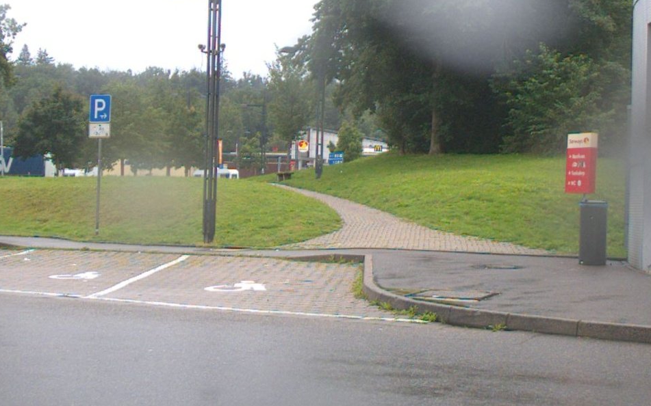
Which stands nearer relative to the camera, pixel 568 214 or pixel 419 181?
pixel 568 214

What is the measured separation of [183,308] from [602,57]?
32.8 meters

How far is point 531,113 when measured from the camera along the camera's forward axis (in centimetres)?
4194

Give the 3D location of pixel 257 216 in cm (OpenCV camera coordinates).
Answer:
(-159, 29, 2598)

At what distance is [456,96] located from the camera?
45.5m

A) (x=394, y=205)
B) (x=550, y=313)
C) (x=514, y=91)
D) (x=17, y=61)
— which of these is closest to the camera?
(x=550, y=313)

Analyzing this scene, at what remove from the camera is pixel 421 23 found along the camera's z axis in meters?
45.2

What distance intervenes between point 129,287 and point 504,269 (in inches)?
217

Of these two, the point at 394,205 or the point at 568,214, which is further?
the point at 394,205

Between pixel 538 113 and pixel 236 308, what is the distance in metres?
30.0

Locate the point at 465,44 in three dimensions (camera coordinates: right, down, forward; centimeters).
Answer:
(561, -606, 4415)

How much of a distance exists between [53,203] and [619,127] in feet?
68.6

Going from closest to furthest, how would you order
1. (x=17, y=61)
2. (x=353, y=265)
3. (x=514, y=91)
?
(x=353, y=265)
(x=514, y=91)
(x=17, y=61)

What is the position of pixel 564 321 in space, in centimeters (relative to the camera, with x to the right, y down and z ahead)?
(234, 111, 1094)

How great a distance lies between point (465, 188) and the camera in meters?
30.6

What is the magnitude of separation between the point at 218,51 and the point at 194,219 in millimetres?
4833

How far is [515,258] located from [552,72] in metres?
23.1

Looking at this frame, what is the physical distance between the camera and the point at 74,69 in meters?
24.9

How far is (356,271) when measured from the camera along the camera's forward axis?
17.6 metres

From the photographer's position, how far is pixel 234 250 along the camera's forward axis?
837 inches

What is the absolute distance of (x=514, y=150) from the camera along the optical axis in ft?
144

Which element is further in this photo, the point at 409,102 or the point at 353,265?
the point at 409,102

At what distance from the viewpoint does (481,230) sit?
23.4m
